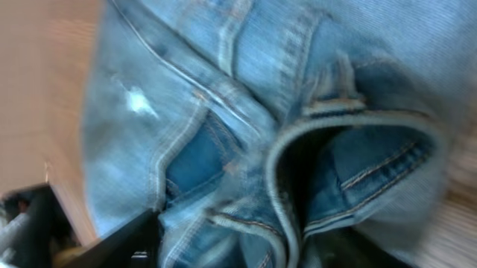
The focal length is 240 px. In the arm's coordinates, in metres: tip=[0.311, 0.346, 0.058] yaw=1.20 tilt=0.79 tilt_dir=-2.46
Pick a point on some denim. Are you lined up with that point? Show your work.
Denim: pixel (267, 120)
Spot straight below the gripper: (309, 185)
Gap right in the image: about -0.009 m
Gap up in the image: about 0.039 m
Image right, in the arm's axes = (cos(yaw), sin(yaw)) = (cos(1.20), sin(1.20)) = (0.362, 0.932)
Image up, in the arm's axes = (-sin(yaw), cos(yaw)) = (-0.932, 0.362)
Move = gap right * image right + gap up * image up = -0.009 * (0.362, 0.932) + 0.039 * (-0.932, 0.362) = (-0.040, 0.006) m
Target = tip + move = (0.311, 0.346) + (-0.040, 0.006) = (0.271, 0.352) m
Length of the move = sqrt((-0.040)^2 + 0.006^2) = 0.040 m
Lined up (within 0.02 m)? 0.040 >= 0.02, so no
